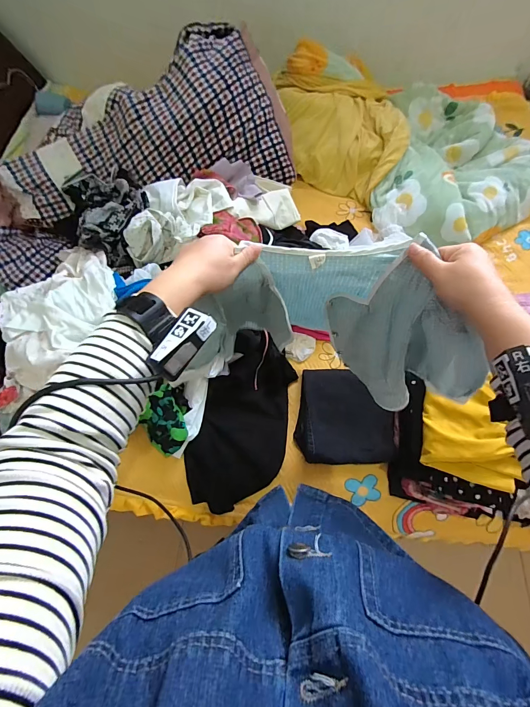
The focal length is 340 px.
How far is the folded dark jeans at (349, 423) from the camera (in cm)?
91.1
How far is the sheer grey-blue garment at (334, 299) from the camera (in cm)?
53.4
